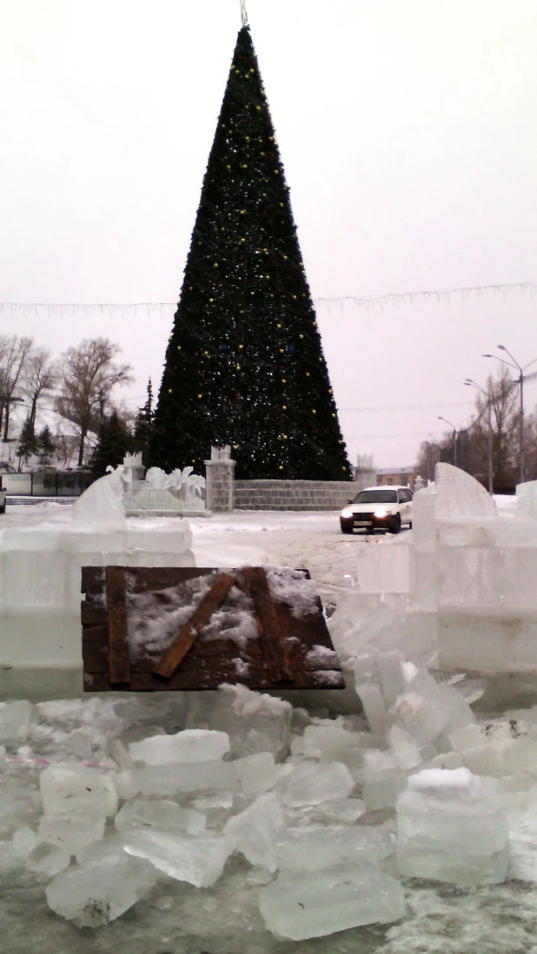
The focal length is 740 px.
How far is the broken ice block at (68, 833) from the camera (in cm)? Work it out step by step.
Endpoints: (38, 833), (103, 836)
True size ~ 23.5 cm
Size in the image = sqrt((103 - 38)**2 + (836 - 833)**2) = 65 px
Depth = focal length * true size / size in the image = 740 * 23.5 / 65 = 267.5 cm
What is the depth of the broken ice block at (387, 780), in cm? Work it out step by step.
Endpoints: (384, 750), (384, 809)
True size ~ 24.2 cm
Size in the image = 809 - 750 = 59 px
Depth = focal length * true size / size in the image = 740 * 24.2 / 59 = 303.5 cm
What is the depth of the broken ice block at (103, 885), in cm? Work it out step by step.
Endpoints: (48, 907), (159, 874)
True size ~ 36.1 cm
Size in the image = sqrt((159 - 48)**2 + (907 - 874)**2) = 116 px
Depth = focal length * true size / size in the image = 740 * 36.1 / 116 = 230.3 cm
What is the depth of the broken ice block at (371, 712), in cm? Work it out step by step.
Endpoints: (364, 683), (384, 735)
True size ~ 28.6 cm
Size in the image = sqrt((384 - 364)**2 + (735 - 683)**2) = 56 px
Depth = focal length * true size / size in the image = 740 * 28.6 / 56 = 377.9 cm
